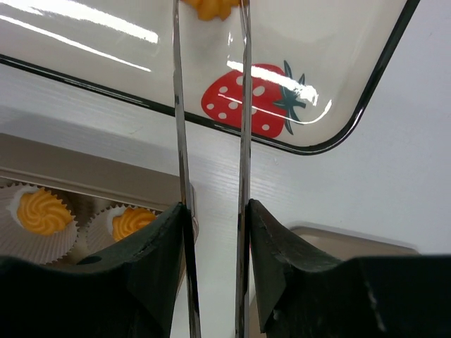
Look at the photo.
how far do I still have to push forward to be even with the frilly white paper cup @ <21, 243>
0.02 meters or so.

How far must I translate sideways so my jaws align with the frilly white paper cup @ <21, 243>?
0.17 meters left, approximately.

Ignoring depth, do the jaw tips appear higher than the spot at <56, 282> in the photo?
Yes.

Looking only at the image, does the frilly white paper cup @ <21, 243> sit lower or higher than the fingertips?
The frilly white paper cup @ <21, 243> is lower in the image.

